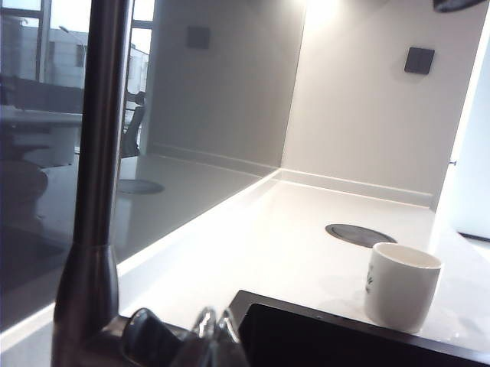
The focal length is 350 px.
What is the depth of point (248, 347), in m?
0.442
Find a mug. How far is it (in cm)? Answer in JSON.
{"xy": [400, 285], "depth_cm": 43.7}
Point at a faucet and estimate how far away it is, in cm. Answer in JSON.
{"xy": [100, 153], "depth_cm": 21.2}
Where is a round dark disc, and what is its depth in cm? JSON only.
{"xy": [360, 235], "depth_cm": 83.8}
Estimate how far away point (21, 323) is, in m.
0.282
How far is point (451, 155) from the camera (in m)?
1.240
